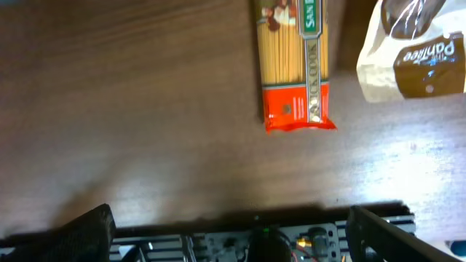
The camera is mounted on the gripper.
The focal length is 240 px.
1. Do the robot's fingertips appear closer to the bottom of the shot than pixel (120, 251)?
no
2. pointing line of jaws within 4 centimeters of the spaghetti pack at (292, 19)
no
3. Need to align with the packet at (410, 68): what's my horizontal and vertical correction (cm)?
right: 20.3 centimeters, then up: 2.6 centimeters
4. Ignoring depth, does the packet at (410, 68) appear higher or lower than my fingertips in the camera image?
higher
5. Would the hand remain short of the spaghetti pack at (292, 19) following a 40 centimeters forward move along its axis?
no
